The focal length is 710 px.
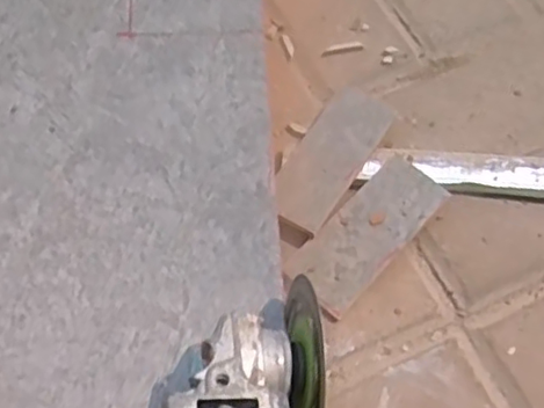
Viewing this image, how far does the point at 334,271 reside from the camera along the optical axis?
531 millimetres

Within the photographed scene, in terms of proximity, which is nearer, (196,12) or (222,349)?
(222,349)

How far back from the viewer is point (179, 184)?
1.592 ft

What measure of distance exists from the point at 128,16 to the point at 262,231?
22.4cm

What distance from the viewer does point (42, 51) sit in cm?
55.0

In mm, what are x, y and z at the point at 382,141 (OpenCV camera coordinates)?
(93, -52, 597)

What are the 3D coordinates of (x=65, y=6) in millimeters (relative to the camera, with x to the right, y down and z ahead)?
(-169, -162, 574)

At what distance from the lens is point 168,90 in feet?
1.723

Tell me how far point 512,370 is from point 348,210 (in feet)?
0.543

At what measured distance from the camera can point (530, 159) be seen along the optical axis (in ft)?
1.881

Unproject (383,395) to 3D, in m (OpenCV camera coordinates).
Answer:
(0.078, 0.135, 0.497)

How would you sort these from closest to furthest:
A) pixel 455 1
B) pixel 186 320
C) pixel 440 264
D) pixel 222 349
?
pixel 222 349
pixel 186 320
pixel 440 264
pixel 455 1

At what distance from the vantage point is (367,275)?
528 millimetres

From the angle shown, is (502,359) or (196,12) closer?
(502,359)

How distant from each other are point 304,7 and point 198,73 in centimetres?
19.6

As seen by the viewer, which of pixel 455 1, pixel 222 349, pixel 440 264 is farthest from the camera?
pixel 455 1

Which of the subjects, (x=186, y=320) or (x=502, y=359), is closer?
(x=186, y=320)

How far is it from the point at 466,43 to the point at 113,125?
345 millimetres

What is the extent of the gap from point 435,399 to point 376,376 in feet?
0.143

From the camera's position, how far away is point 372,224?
543 mm

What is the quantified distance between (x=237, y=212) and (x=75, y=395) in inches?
6.03

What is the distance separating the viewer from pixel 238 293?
44.4cm

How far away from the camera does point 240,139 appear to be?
0.503 meters
